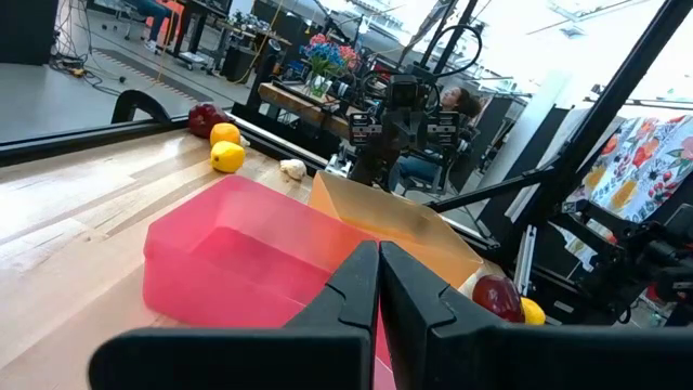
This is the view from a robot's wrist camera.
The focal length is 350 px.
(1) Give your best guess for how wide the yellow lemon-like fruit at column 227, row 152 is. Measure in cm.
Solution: approximately 5.1 cm
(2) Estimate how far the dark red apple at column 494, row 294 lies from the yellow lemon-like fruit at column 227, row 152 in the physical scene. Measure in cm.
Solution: approximately 46.3 cm
